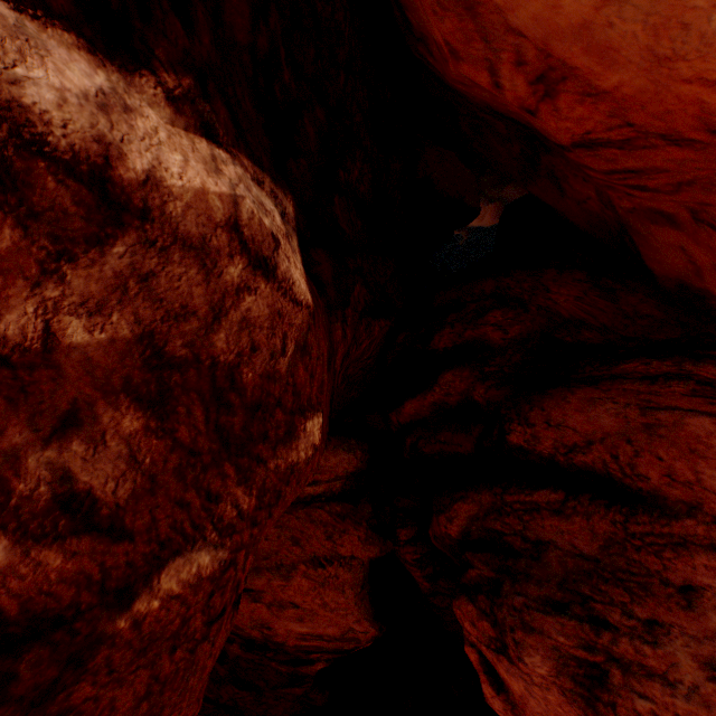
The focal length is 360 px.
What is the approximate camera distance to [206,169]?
3.40m

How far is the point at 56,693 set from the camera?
2436 mm

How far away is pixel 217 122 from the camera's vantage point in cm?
386

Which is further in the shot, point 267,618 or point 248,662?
point 248,662

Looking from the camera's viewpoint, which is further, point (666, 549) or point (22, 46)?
point (666, 549)

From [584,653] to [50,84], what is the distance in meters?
8.13

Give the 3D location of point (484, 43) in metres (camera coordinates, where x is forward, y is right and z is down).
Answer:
(3.81, 1.35, -3.35)

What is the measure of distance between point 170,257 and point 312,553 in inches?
367

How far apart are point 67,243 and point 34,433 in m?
1.21

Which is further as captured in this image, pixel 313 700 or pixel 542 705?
pixel 313 700

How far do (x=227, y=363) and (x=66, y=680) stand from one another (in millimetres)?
2517

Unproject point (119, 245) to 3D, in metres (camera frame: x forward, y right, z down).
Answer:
(2.60, -1.74, -0.82)

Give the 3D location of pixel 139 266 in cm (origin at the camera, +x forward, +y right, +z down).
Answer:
(272, -166, -69)

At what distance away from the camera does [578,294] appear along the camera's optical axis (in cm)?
675

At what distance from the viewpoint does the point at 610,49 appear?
2941 millimetres

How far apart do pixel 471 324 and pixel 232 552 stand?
6.00m

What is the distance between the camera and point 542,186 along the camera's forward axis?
7.18 meters

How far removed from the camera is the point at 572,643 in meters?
4.97

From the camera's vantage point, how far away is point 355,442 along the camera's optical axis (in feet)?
35.3

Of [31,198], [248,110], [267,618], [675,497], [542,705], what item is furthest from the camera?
[267,618]

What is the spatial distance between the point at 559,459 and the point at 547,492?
581 millimetres

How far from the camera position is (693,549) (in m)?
4.67

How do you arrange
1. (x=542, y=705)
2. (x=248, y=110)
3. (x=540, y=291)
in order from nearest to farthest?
(x=248, y=110), (x=542, y=705), (x=540, y=291)
